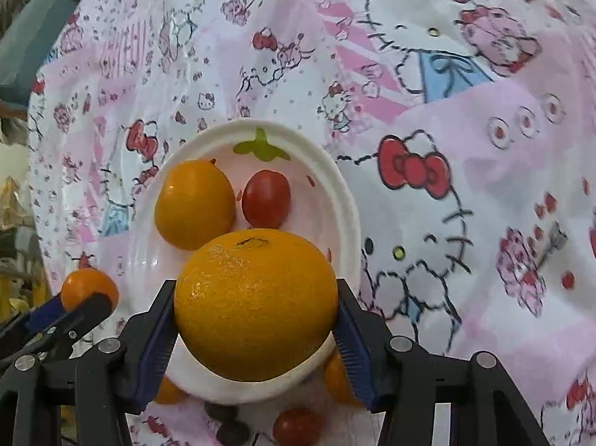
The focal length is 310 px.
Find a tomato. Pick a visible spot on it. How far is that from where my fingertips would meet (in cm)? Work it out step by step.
Where the fingertips would meet: at (257, 293), depth ≈ 12.9 cm
Tomato: at (268, 195), depth ≈ 19.2 cm
Ahead = object depth - fingertip depth = 19.2 - 12.9 = 6.3 cm
Right of the fingertips ≈ 0.7 cm
Down from the fingertips ≈ -4.5 cm
Distance = √(ahead² + right² + down²) = √(6.3² + 0.7² + (-4.5)²) = 7.8 cm
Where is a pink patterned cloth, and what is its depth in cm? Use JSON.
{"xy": [466, 40], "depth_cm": 14.1}
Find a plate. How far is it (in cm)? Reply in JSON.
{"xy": [323, 212], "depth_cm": 18.3}
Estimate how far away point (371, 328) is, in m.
0.08
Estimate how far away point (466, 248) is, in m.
0.13
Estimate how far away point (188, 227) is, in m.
0.20
